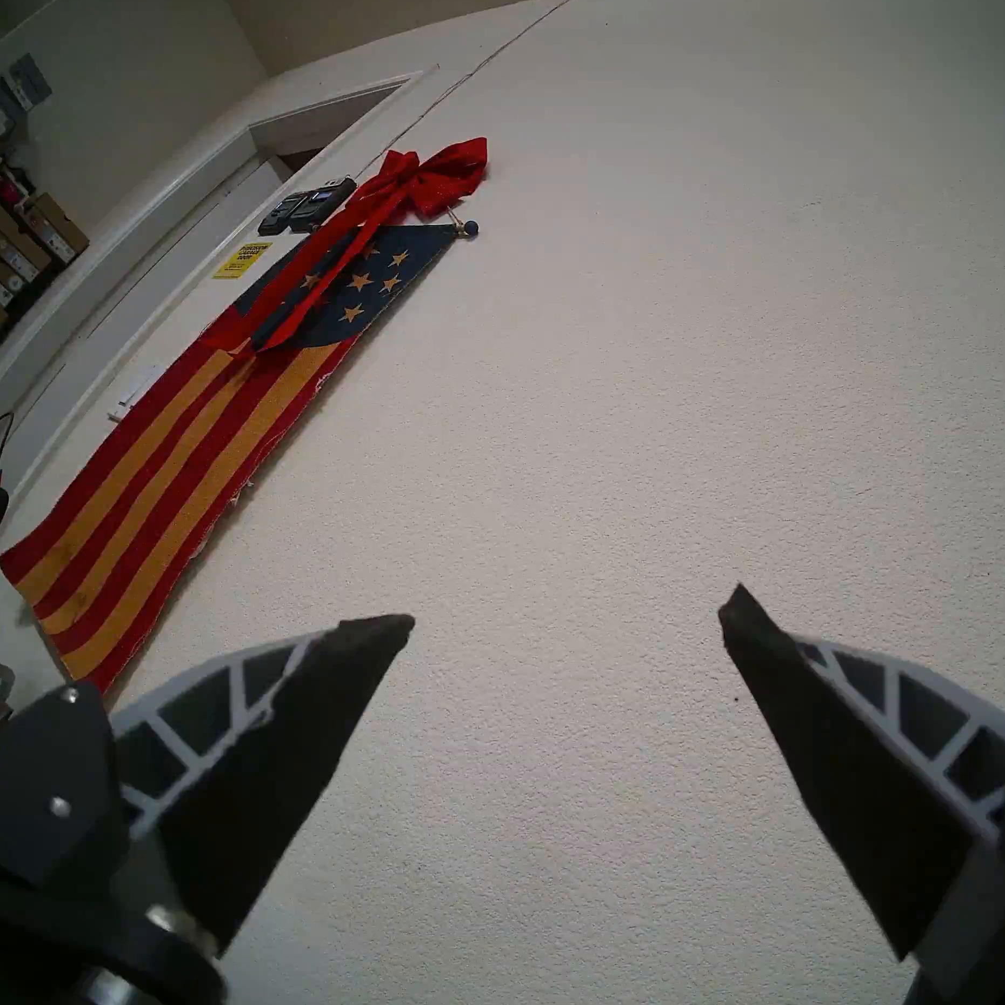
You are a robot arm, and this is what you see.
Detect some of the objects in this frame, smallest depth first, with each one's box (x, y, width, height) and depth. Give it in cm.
1. red bow: [249, 137, 238, 213], 79.1 cm
2. black wall device: [258, 177, 99, 58], 90.4 cm

